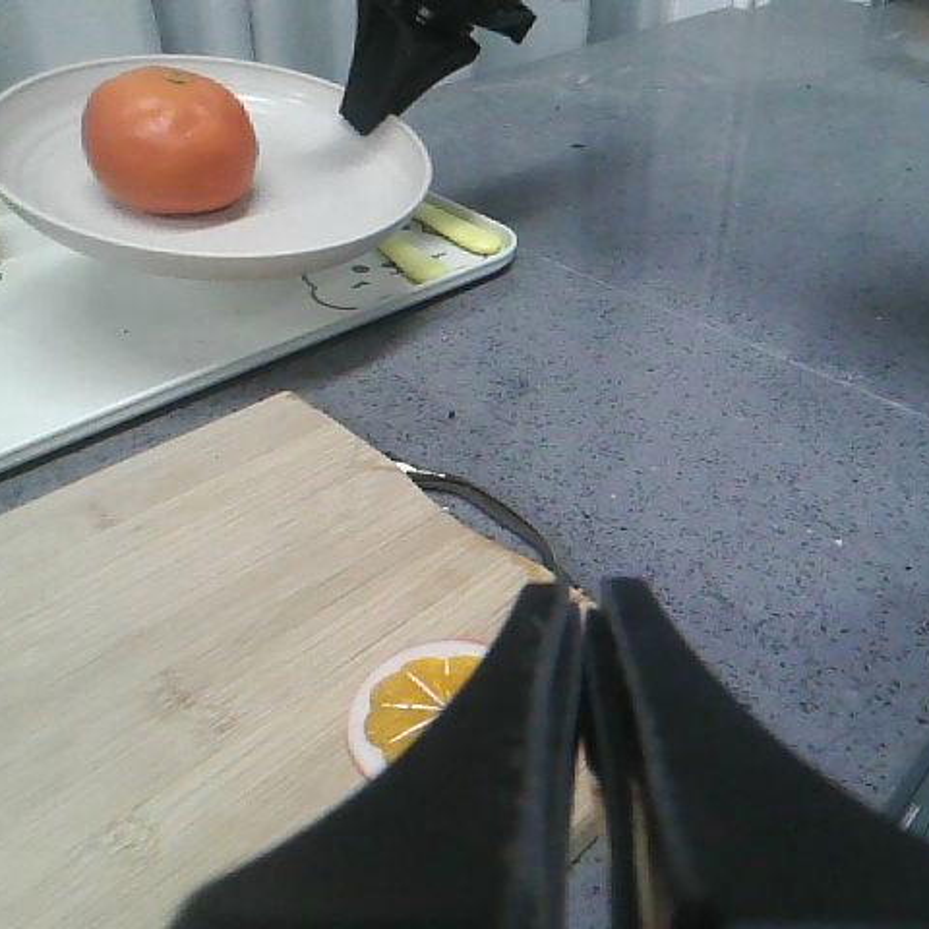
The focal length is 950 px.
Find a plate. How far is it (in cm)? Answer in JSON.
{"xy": [333, 188], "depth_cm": 50.0}
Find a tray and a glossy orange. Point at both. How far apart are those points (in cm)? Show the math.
Tray: at (80, 343), depth ≈ 47.7 cm
Glossy orange: at (169, 144), depth ≈ 41.6 cm
Difference across the image ≈ 10.8 cm
Depth difference = 47.7 − 41.6 = 6.1 cm
Distance = √(difference across the image² + depth difference²) = √(10.8² + 6.1²) = 12.4 cm
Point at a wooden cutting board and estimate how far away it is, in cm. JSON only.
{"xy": [179, 618], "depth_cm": 31.9}
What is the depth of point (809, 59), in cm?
99.6
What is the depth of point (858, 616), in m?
0.350
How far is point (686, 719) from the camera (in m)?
0.085
